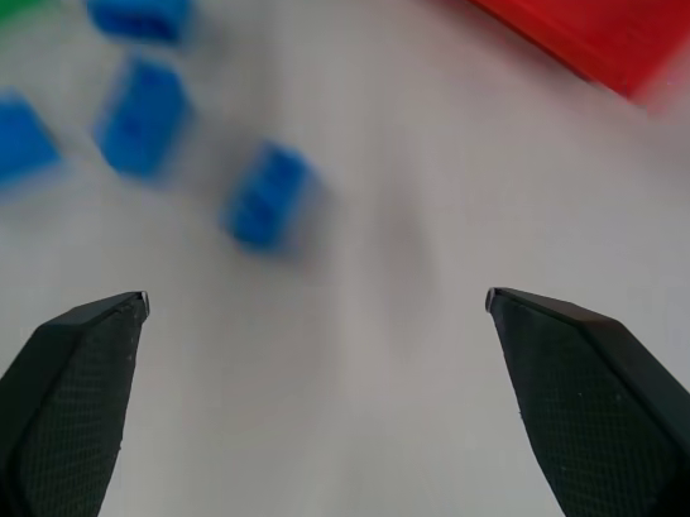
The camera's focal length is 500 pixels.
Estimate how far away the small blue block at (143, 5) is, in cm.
18.6
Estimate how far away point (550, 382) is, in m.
0.079
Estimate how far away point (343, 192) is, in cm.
17.3
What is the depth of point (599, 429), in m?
0.067
